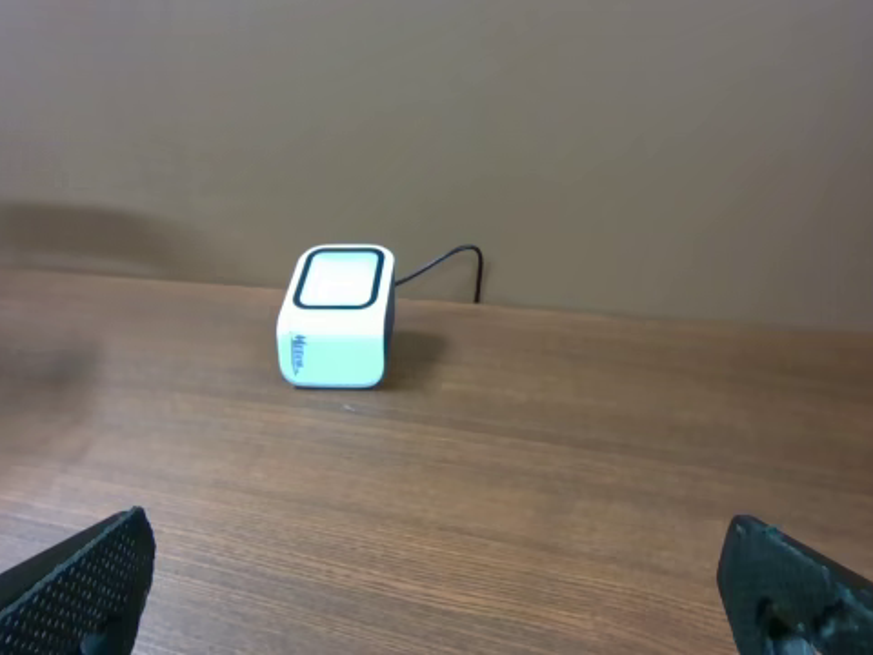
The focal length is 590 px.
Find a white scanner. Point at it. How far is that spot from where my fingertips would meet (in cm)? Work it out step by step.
Where the fingertips would meet: at (435, 542), depth ≈ 9.5 cm
White scanner: at (335, 324), depth ≈ 47.7 cm
Ahead = object depth - fingertip depth = 47.7 - 9.5 = 38.2 cm
Right of the fingertips ≈ -8.1 cm
Down from the fingertips ≈ -3.6 cm
Distance = √(ahead² + right² + down²) = √(38.2² + (-8.1)² + (-3.6)²) = 39.2 cm
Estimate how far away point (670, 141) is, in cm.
53.7
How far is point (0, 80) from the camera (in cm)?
68.4
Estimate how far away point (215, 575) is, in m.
0.321
